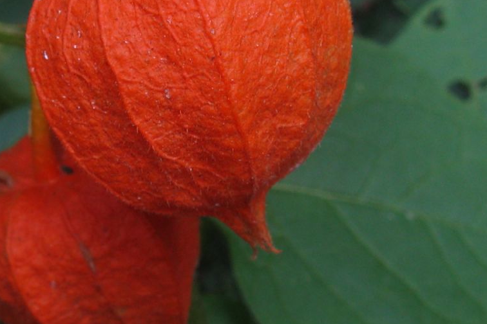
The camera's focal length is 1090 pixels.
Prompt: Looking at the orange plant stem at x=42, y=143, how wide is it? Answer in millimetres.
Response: About 3 millimeters.

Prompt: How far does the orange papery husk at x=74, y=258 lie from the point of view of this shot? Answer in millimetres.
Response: About 173 millimeters.

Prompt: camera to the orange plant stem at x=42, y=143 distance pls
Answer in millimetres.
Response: About 184 millimeters.

